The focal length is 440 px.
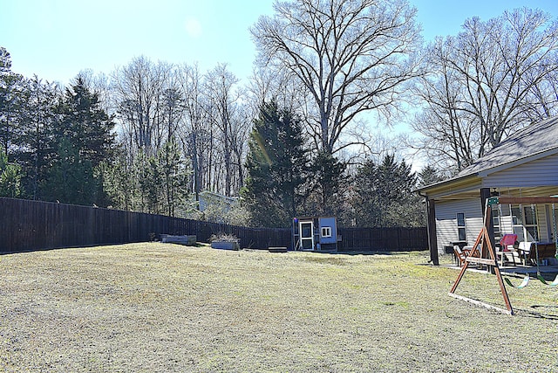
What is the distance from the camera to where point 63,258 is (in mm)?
10016

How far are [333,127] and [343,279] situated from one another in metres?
21.9

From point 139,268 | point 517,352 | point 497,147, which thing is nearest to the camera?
point 517,352

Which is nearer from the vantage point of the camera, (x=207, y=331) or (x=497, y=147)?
(x=207, y=331)

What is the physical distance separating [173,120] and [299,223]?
58.8 ft

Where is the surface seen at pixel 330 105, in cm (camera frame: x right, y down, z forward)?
(348, -554, 2995)

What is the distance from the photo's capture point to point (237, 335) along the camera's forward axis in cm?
489

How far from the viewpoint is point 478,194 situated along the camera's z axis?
14586mm

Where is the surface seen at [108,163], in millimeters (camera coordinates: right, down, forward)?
(-10813, -1438, 27812)

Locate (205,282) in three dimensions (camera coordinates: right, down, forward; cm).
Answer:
(-137, 178, 815)

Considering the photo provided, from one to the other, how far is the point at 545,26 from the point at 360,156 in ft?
43.4

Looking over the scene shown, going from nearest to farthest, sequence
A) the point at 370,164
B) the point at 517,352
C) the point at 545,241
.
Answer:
the point at 517,352, the point at 545,241, the point at 370,164

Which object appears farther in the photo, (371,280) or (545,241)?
(545,241)

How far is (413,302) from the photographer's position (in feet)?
23.3

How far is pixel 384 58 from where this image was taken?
96.3ft

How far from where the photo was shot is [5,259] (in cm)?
927

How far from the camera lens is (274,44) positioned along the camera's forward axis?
29281 millimetres

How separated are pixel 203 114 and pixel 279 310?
32882 mm

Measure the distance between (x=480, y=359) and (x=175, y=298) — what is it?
14.0 feet

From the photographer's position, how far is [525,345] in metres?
4.66

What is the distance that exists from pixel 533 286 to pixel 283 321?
6.07 metres

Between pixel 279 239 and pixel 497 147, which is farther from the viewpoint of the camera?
pixel 279 239

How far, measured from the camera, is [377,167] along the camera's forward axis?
3027 centimetres
